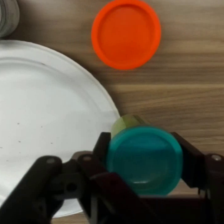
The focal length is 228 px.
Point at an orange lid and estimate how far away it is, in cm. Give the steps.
Location: (126, 34)
Endpoints: (91, 35), (161, 35)
Apparent size = 161 - 91 = 70 px
True size ≈ 5.1 cm
Depth = focal length · true size / apparent size = 228 · 5.1 / 70 = 16.6 cm
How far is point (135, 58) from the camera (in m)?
0.177
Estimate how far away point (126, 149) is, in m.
0.143
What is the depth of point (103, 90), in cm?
22.6
